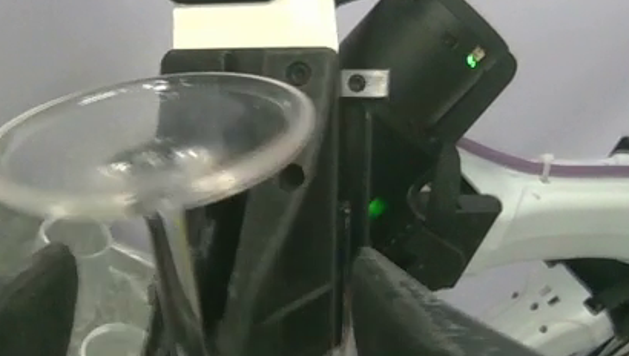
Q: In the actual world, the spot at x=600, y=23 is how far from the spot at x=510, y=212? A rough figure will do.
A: approx. 35 centimeters
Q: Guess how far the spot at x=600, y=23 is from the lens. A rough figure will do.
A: approx. 64 centimeters
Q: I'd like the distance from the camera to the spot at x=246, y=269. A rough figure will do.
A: approx. 17 centimeters
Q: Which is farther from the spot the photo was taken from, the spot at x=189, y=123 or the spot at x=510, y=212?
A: the spot at x=510, y=212
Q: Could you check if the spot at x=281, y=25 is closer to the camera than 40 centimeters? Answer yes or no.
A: yes
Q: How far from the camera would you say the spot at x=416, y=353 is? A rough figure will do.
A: approx. 10 centimeters
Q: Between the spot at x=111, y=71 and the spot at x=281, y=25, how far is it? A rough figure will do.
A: approx. 57 centimeters
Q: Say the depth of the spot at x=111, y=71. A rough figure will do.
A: approx. 74 centimeters
